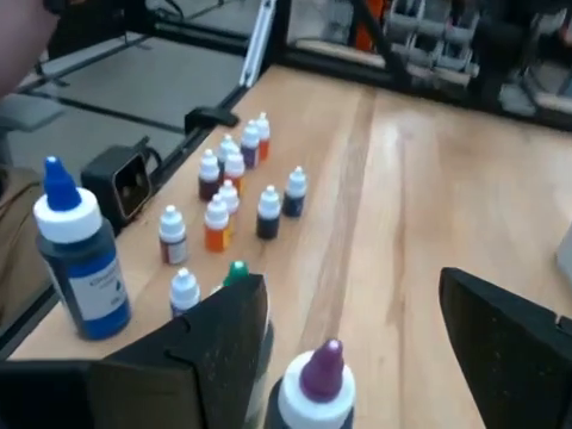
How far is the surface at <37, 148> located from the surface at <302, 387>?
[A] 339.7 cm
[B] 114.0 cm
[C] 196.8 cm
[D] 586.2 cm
[C] 196.8 cm
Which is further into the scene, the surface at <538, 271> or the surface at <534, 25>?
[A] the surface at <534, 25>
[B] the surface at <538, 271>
[A] the surface at <534, 25>
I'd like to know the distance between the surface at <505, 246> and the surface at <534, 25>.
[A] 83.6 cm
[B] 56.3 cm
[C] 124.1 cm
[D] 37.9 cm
[D] 37.9 cm
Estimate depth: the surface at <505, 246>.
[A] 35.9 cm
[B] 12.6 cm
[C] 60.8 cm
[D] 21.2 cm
[A] 35.9 cm
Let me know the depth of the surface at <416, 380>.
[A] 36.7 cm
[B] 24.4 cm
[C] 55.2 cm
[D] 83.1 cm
[B] 24.4 cm
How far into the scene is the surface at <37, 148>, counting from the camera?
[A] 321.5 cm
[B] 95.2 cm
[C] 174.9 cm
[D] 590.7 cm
[C] 174.9 cm
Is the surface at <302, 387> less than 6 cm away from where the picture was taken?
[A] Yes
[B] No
[B] No
